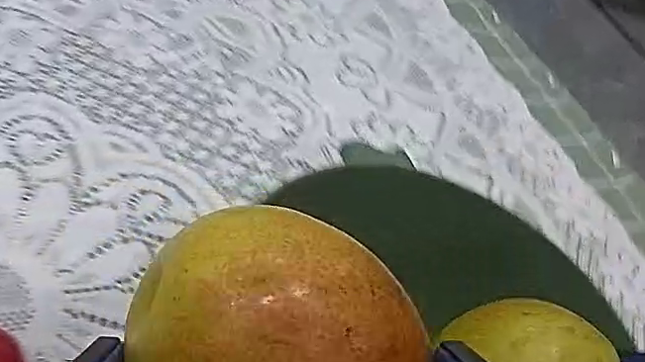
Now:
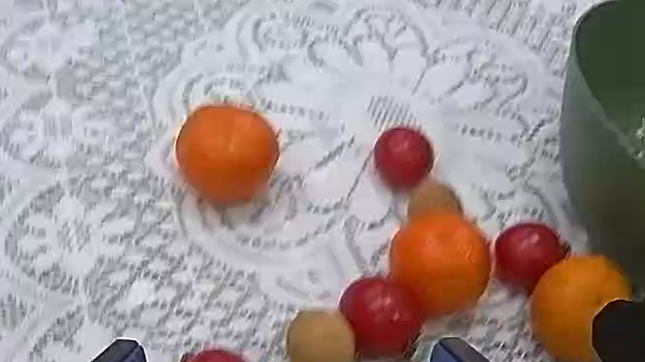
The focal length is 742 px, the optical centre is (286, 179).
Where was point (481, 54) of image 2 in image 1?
[149, 199]
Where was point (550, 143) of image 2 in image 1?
hidden
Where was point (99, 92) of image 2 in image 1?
out of view
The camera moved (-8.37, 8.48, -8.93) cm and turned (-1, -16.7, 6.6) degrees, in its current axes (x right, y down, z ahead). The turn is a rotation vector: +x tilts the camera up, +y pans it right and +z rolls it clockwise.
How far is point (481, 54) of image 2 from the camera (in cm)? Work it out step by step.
Same point in image 1: (149, 199)
Lens distortion: too large to triangulate
Depth by eye ≈ 45.7 cm
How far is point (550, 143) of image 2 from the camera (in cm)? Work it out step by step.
Same point in image 1: hidden, so can't triangulate
Depth by eye ≈ 40.2 cm
